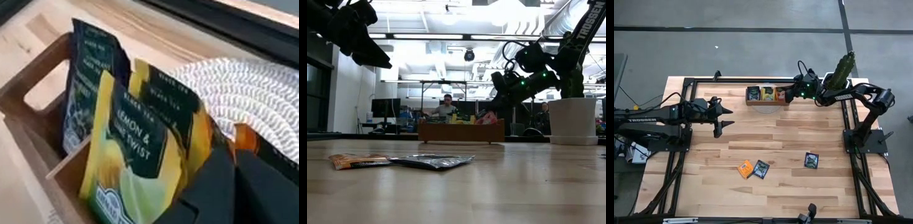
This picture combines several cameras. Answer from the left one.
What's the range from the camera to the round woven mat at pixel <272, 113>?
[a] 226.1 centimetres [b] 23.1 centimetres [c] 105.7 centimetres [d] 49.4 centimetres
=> [b] 23.1 centimetres
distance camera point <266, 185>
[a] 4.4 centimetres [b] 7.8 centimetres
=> [b] 7.8 centimetres
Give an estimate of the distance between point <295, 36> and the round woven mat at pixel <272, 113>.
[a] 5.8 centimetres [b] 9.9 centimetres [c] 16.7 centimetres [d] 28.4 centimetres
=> [a] 5.8 centimetres
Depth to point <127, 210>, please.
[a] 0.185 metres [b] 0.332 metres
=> [a] 0.185 metres
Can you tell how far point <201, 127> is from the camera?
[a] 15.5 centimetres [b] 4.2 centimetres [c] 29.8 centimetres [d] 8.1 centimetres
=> [a] 15.5 centimetres
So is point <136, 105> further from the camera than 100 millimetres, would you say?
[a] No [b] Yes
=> [b] Yes
